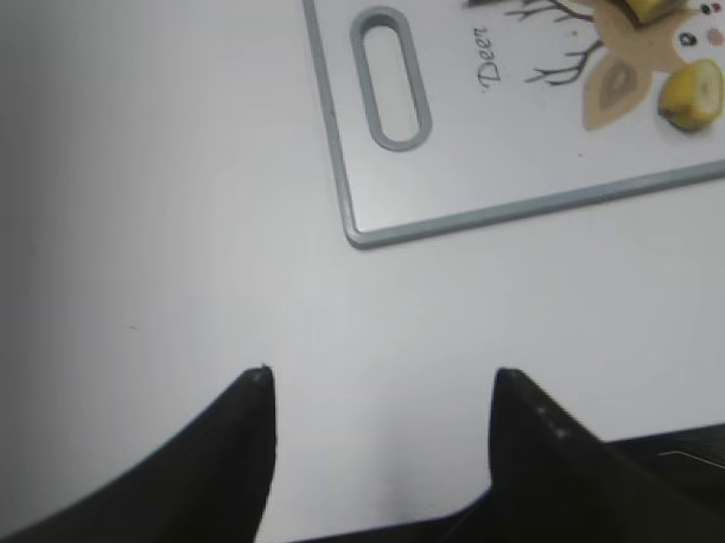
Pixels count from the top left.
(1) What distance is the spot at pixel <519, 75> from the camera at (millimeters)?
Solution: 370mm.
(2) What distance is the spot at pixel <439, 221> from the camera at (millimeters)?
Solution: 349mm.
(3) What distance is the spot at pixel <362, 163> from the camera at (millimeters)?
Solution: 362mm.
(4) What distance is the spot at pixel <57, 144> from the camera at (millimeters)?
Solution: 382mm.
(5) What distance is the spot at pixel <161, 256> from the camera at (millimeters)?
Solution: 358mm.
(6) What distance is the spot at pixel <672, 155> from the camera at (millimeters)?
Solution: 351mm.
